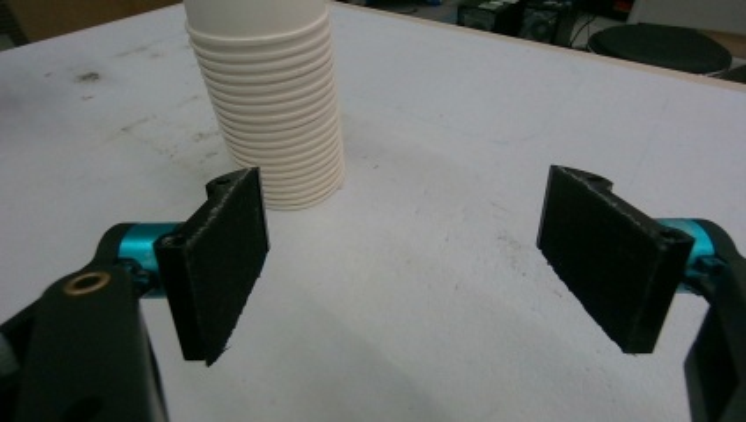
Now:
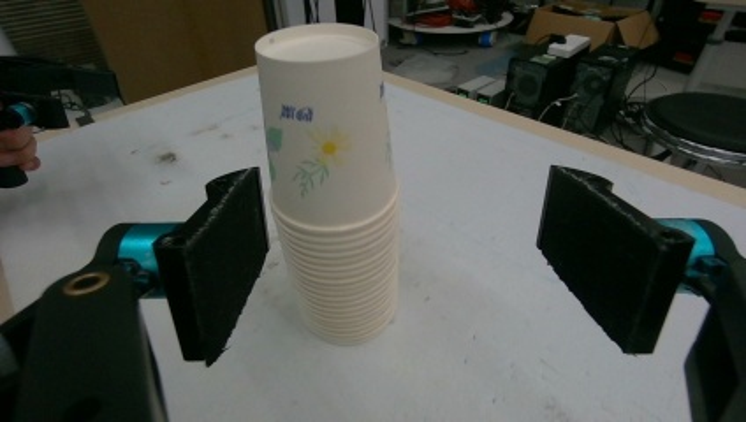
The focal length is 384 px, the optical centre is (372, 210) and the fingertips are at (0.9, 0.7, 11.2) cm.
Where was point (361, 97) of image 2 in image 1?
out of view
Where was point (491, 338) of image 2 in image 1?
[442, 191]
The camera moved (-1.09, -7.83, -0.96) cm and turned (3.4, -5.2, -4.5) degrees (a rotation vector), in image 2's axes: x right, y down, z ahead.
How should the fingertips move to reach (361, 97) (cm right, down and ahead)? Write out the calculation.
In image 1: out of view, so can't triangulate
Depth by eye ≈ 15.8 cm
Right of the camera = (x − centre x) × depth ÷ focal length = (361 − 372) × 15.8 ÷ 384 = -0.5 cm
Down from the camera = (y − centre y) × depth ÷ focal length = (97 − 210) × 15.8 ÷ 384 = -4.6 cm
From the fingertips = (right, down, depth) − fingertips = (-0.5, -4.6, 15.8) − (0.9, 0.7, 11.2) = (-1.4, -5.3, 4.6) cm
If I closed now, would that point be between the fingertips? no
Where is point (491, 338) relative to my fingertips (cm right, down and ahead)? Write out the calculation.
In image 1: (442, 191)
Lens distortion: small
Corrected for the turn = (442, 191) rotated by (-3.4, 5.2, 4.5) degrees = (479, 221)
Disparity in y = 221 − 338 = -117 px
Pixels from centre = 221 − 210 = 11 px
Depth = (focal length × move down − pixels from centre × move ahead) ÷ disparity = (384 × (-7.83) − 11 × (-0.96)) ÷ (-117) = (-3006.72 − (-10.56)) ÷ (-117) = -2996.16 ÷ (-117) = 25.6 cm
Right of the camera = (x − centre x) × depth ÷ focal length = (491 − 372) × 25.6 ÷ 384 = 7.9 cm
Down from the camera = (y − centre y) × depth ÷ focal length = (338 − 210) × 25.6 ÷ 384 = 8.5 cm
From the fingertips = (right, down, depth) − fingertips = (7.9, 8.5, 25.6) − (0.9, 0.7, 11.2) = (7.0, 7.8, 14.4) cm
If I closed now, would that point be between the fingertips? no
